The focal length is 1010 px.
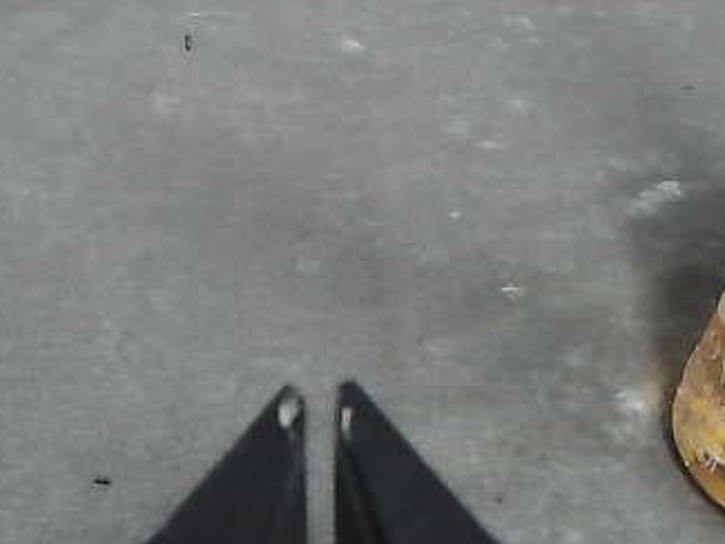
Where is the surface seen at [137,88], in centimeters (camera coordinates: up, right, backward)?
(7.6, -9.3, -41.1)

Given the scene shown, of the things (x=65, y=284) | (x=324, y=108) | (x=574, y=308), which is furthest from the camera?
(x=324, y=108)

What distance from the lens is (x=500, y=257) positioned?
353 millimetres

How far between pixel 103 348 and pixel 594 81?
0.28 metres

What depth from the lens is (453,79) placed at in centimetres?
45.4

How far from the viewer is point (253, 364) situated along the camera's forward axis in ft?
0.97

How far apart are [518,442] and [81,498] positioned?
0.12 meters

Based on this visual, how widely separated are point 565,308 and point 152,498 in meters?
0.15

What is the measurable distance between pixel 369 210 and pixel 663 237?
0.356 ft

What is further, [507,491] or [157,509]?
[507,491]

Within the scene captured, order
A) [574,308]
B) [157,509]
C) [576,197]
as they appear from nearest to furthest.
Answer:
[157,509]
[574,308]
[576,197]

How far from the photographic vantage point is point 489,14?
51.7cm

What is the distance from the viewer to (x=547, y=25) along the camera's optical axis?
20.29 inches

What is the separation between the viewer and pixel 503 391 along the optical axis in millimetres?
303

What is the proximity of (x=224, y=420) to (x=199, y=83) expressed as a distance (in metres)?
0.19

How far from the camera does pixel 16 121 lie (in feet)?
1.25

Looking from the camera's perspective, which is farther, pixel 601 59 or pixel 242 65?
pixel 601 59

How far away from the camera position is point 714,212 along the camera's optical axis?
1.289 feet

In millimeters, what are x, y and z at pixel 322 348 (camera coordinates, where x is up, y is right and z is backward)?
(-23, -12, -306)

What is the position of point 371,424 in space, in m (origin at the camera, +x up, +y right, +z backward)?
(-0.016, 0.001, -0.111)

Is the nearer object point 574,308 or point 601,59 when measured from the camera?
point 574,308

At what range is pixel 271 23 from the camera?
0.48 m

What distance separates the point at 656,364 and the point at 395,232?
9.6 cm
